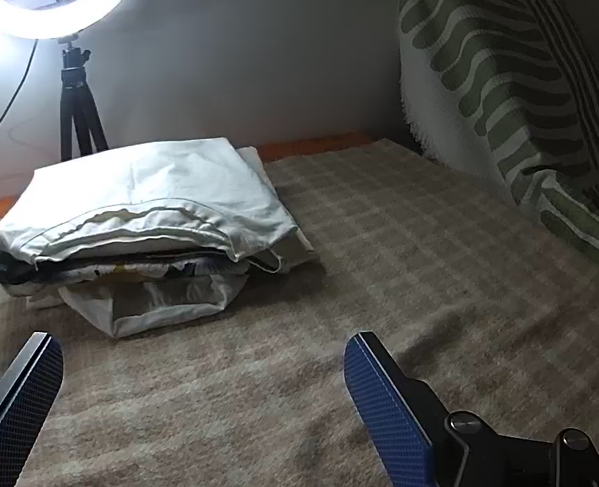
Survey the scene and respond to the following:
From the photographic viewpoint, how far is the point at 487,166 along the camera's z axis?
2.102 feet

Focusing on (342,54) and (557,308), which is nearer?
(557,308)

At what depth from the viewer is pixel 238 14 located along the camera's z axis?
1.801 feet

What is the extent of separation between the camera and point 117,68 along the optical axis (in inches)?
19.73

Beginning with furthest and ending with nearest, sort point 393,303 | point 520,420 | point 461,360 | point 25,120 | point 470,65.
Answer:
point 470,65 → point 25,120 → point 393,303 → point 461,360 → point 520,420

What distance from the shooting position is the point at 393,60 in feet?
2.383

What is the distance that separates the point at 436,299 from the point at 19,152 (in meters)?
0.547

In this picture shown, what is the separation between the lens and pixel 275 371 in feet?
0.983

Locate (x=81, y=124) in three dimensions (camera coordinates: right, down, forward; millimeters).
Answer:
(-265, -150, 460)

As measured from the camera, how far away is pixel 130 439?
0.238 m

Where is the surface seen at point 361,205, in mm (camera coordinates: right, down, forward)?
(77, -45, 515)

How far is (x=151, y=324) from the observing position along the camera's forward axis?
0.317 m

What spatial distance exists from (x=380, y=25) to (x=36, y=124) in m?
0.589

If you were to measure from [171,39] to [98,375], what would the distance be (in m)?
0.457

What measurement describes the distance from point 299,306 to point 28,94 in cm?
44.2

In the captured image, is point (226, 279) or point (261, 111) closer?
point (226, 279)

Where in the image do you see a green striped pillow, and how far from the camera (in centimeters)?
(503, 74), 57.4 centimeters

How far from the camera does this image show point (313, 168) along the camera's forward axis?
597mm
